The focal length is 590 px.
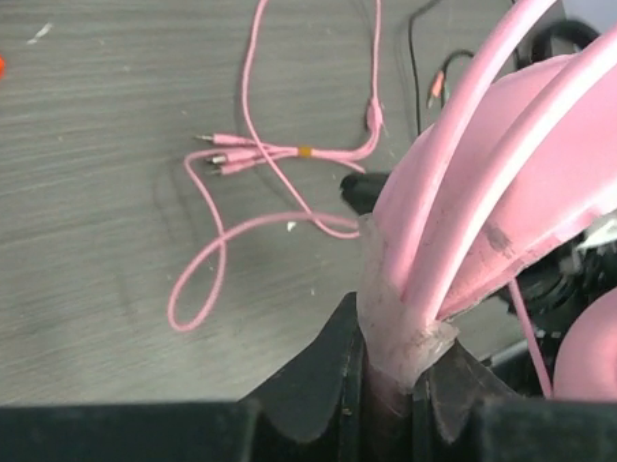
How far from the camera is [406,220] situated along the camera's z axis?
101 mm

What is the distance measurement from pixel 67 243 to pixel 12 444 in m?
0.446

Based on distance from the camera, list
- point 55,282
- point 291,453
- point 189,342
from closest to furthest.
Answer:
1. point 291,453
2. point 55,282
3. point 189,342

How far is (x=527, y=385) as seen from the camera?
61.9 cm

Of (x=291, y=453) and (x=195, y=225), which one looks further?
(x=195, y=225)

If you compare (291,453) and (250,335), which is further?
(250,335)

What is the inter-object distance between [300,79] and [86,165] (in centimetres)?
21.1

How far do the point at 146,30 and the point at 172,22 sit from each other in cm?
2.5

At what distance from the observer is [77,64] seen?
0.476 meters

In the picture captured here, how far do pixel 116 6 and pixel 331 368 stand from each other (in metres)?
0.477

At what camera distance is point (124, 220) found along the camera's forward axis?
1.558 feet

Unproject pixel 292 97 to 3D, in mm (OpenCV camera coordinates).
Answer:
(-13, -126, 563)

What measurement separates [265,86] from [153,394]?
281 mm

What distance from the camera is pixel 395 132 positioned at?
2.022 ft

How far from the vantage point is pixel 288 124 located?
557 millimetres

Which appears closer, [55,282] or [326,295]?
[55,282]

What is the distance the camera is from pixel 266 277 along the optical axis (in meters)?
0.522

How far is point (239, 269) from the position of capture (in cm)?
51.2

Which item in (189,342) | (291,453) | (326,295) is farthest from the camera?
(326,295)

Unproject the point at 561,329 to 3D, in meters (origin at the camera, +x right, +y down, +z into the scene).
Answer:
(0.169, 0.066, 0.375)

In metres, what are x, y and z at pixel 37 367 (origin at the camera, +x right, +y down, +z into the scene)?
(-0.183, 0.093, 0.433)

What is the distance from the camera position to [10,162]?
44.5cm

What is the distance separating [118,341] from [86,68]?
209 mm
